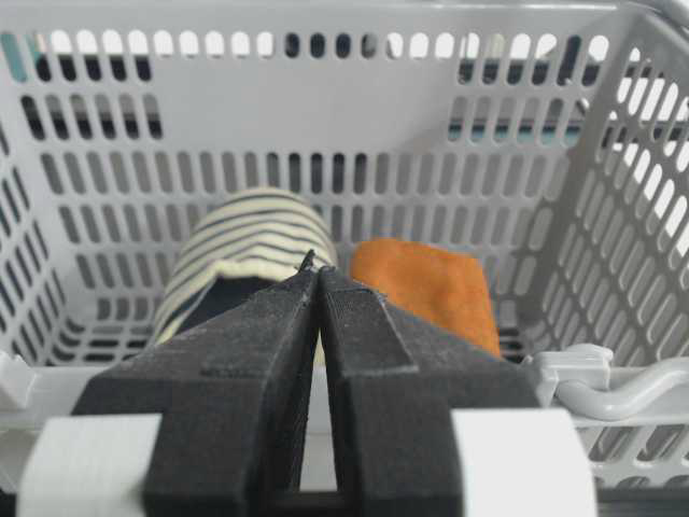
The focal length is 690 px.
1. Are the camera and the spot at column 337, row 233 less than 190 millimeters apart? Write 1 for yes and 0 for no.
0
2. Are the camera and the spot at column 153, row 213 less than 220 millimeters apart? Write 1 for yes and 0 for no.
0
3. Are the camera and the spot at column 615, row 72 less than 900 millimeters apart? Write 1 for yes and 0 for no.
1
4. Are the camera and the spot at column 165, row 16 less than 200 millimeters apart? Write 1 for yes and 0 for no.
0
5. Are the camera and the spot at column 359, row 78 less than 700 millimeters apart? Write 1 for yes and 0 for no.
1
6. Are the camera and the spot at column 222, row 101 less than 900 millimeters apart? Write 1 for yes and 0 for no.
1
